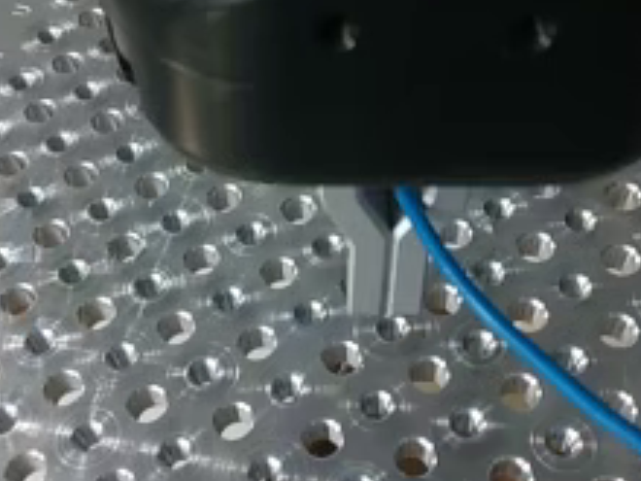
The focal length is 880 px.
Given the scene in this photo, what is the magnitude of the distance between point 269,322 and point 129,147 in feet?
0.229

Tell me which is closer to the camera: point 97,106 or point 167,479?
point 167,479

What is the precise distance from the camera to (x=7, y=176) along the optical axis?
23.9 centimetres

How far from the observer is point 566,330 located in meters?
0.203

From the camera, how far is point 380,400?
0.196m

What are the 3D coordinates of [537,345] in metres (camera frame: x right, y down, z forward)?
(0.048, 0.023, 0.196)

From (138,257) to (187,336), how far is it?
0.027m

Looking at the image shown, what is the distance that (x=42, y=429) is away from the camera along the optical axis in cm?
19.6

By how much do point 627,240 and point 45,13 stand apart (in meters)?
0.186

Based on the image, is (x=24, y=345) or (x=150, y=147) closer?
(x=24, y=345)

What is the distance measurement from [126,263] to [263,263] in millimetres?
34

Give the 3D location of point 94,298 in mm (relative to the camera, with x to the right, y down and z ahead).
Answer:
(-55, 14, 215)

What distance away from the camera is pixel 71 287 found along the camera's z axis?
8.55 inches

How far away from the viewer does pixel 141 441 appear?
0.193 meters

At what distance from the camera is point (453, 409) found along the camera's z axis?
0.194 metres

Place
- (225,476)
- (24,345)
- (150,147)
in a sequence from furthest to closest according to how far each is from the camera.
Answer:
(150,147) > (24,345) > (225,476)

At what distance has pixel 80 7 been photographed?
0.910 feet

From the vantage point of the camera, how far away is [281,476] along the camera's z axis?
0.187m

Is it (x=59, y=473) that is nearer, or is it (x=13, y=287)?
(x=59, y=473)

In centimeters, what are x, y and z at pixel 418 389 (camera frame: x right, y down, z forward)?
(2.2, 3.3, 19.7)

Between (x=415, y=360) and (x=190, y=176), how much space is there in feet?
0.261

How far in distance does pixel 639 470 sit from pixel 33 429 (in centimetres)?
13.0

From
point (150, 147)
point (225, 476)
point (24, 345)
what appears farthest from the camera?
point (150, 147)
